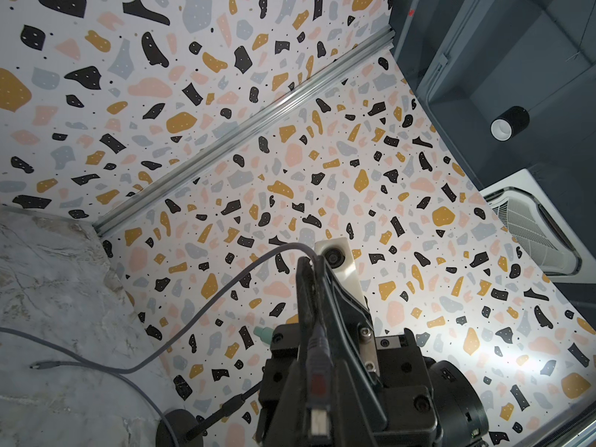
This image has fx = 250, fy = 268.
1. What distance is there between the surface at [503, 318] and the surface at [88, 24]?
distance from the surface at [503, 318] to the surface at [88, 24] is roughly 101.7 centimeters
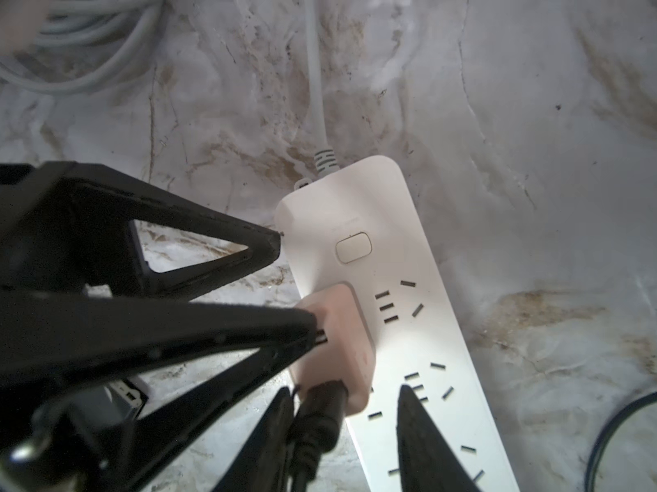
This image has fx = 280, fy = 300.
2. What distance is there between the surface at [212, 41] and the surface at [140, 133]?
distance from the surface at [212, 41] to the surface at [140, 133] is roughly 7.7 centimeters
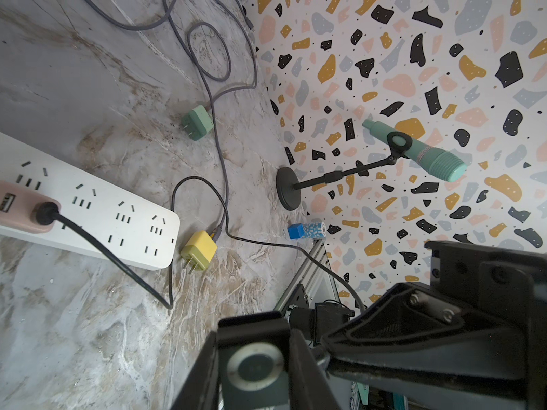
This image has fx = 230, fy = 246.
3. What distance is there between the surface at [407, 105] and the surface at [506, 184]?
distance from the surface at [407, 105] to the surface at [506, 184] is roughly 28.0 centimeters
